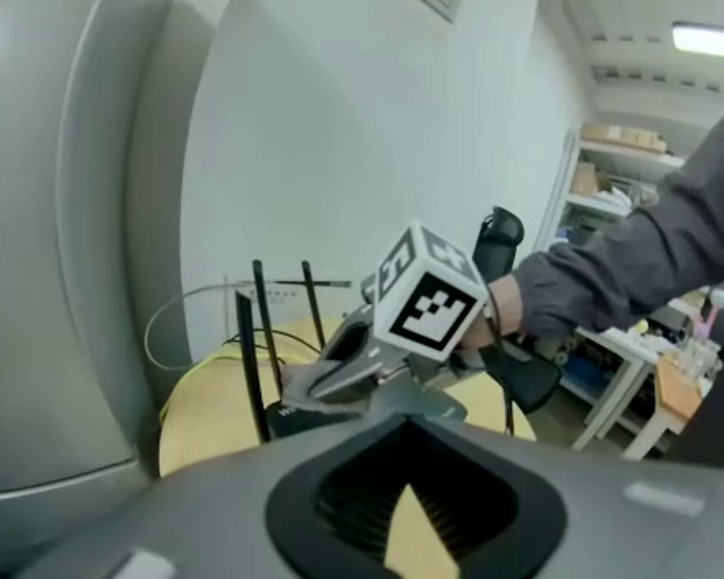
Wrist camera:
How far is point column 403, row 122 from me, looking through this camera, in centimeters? roughly 55.9 centimeters
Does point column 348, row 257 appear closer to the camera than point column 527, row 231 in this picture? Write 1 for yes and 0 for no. 1
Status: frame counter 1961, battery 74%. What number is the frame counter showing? The frame counter is showing 1961.
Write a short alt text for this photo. A person's arm reaches over a round table with a gripper that carries a cube of black-and-white markers.
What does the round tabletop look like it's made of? Pale wood or wood laminate
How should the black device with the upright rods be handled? Hold its body, not the rods
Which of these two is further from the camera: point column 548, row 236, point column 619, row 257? point column 548, row 236
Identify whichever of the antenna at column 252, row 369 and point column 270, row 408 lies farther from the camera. point column 270, row 408
